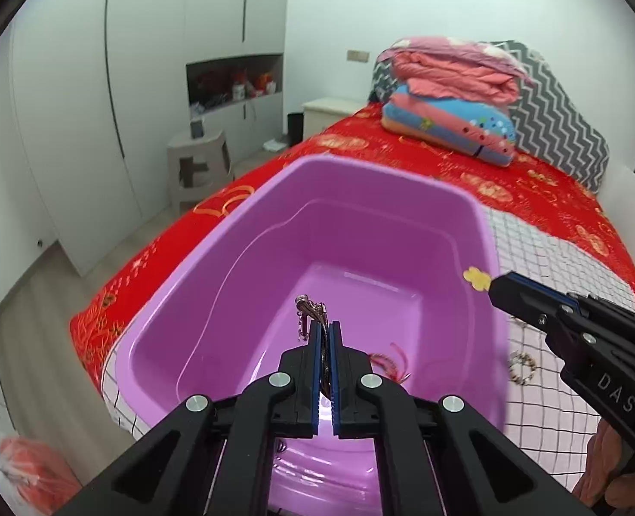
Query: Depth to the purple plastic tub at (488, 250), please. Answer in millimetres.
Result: About 217 millimetres
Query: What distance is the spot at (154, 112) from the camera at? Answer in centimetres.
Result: About 108.5 centimetres
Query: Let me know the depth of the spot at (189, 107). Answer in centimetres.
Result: About 128.0 centimetres
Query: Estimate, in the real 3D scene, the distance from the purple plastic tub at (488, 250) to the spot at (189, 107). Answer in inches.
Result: About 66.7 inches
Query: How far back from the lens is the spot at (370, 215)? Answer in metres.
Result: About 0.367 metres
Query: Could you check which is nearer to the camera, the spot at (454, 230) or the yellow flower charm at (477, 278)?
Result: The yellow flower charm at (477, 278)
